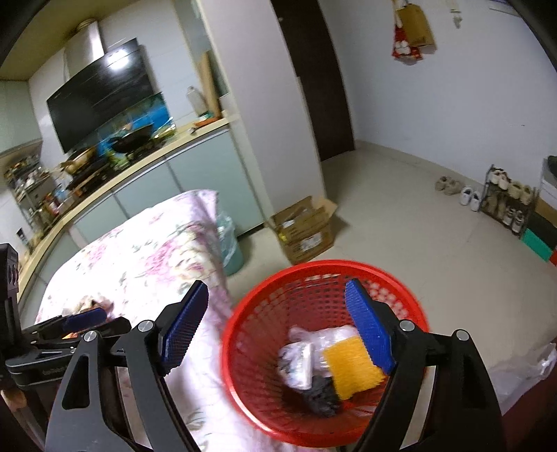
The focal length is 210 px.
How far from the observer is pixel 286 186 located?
1074 mm

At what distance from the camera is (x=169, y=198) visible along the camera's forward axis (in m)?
1.089

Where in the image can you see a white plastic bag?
(526, 368)

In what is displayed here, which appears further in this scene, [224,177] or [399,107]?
[399,107]

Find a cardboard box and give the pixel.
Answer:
[307, 229]

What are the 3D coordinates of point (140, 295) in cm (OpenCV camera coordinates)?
(-20.1, 9.9, 26.0)

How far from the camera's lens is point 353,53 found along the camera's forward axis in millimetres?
1401

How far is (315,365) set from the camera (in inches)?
9.60

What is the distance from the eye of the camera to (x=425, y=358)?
0.050 m

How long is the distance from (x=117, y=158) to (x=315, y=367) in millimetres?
1796

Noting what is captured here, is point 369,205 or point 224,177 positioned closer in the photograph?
point 224,177

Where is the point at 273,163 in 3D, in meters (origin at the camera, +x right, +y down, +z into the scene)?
(-0.013, -0.308, 0.979)

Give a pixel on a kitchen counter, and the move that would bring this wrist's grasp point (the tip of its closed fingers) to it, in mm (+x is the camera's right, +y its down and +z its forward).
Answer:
(139, 166), offset (-729, -367, 809)

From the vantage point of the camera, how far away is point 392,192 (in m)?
1.395

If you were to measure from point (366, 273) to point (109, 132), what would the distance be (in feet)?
5.954

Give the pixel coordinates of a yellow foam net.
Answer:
(352, 368)

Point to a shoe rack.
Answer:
(508,201)

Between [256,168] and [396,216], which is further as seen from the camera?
[396,216]

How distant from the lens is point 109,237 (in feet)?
1.552

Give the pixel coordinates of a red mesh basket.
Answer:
(313,267)

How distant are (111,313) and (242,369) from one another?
0.241m

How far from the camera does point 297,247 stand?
107.0cm

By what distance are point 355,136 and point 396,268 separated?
175.4cm
